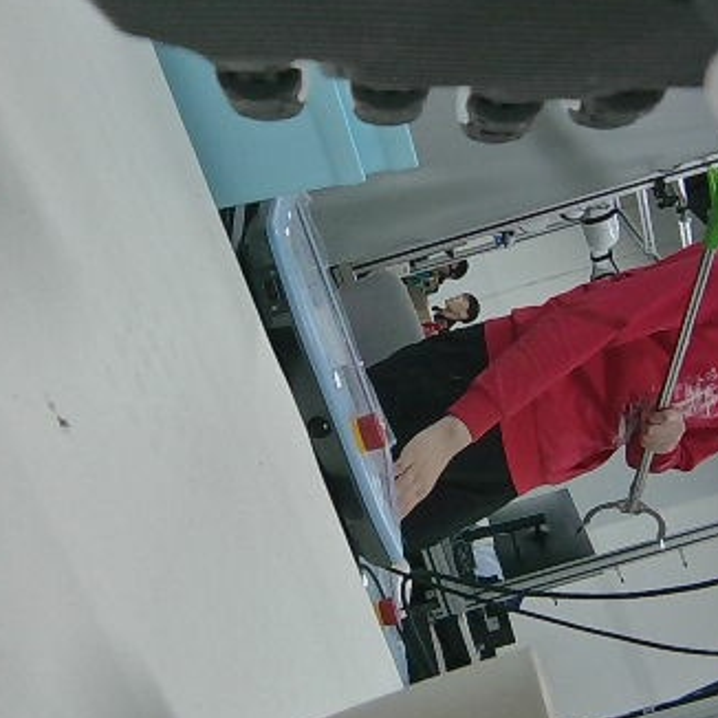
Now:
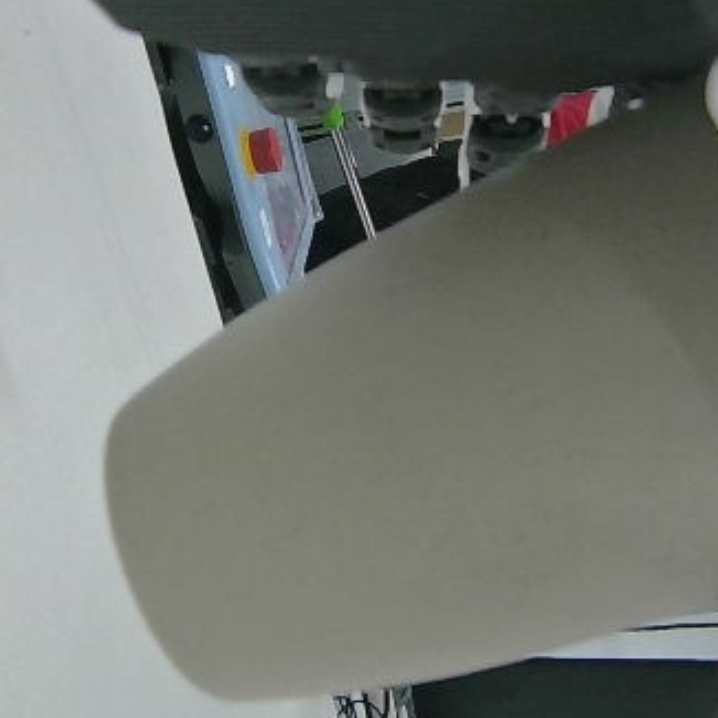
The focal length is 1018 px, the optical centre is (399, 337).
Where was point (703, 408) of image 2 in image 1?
out of view
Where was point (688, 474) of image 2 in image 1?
out of view
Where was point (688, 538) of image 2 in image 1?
out of view
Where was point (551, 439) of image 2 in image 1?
out of view
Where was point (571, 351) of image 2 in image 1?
out of view
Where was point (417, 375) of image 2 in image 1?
out of view
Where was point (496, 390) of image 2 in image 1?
out of view
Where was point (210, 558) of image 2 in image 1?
out of view
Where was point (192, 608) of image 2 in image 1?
out of view
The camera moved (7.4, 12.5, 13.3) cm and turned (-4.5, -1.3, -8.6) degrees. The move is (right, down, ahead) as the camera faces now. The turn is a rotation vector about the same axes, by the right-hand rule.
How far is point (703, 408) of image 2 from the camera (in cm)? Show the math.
Same point in image 1: out of view, so can't triangulate
Depth by eye ~ 10.9 cm
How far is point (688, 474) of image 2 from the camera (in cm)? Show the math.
Same point in image 1: out of view, so can't triangulate
Depth by eye ~ 11.0 cm
